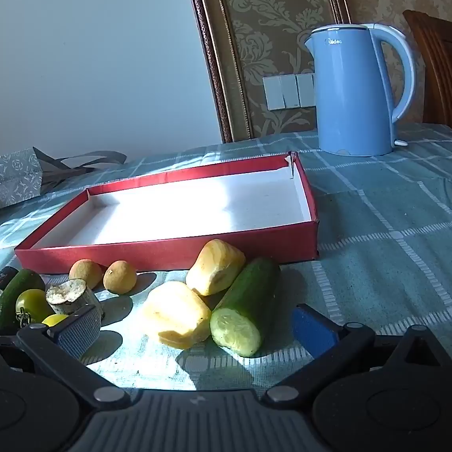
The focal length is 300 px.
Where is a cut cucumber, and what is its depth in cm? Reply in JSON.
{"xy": [239, 321], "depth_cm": 15.7}
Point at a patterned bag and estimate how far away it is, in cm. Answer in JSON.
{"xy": [11, 178], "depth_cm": 59.8}
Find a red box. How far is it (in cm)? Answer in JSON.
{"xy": [151, 221], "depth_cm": 35.0}
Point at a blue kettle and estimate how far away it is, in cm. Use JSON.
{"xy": [356, 114], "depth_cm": 40.8}
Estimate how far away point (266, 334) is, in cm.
16.0
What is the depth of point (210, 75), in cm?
65.9
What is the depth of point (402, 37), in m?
0.304
